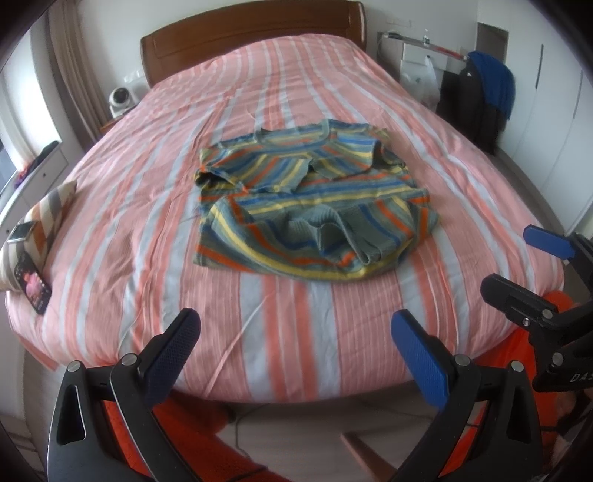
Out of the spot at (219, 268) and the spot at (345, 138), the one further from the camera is the spot at (345, 138).
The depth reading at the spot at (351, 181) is 0.354 m.
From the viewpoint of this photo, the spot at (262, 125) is 0.521 m away.
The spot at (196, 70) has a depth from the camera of 1.198 m.
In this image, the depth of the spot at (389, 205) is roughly 0.295 m.
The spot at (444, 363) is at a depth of 0.062 m.
